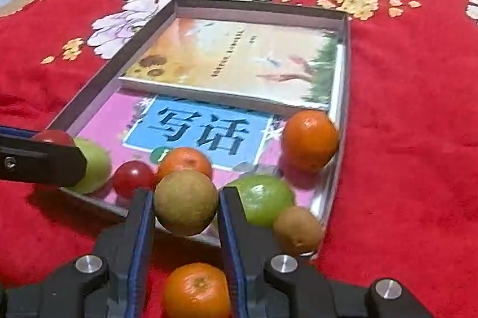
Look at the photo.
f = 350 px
Grasp planning: width of the small tan round fruit at column 187, row 193? (in metres)
0.021 m
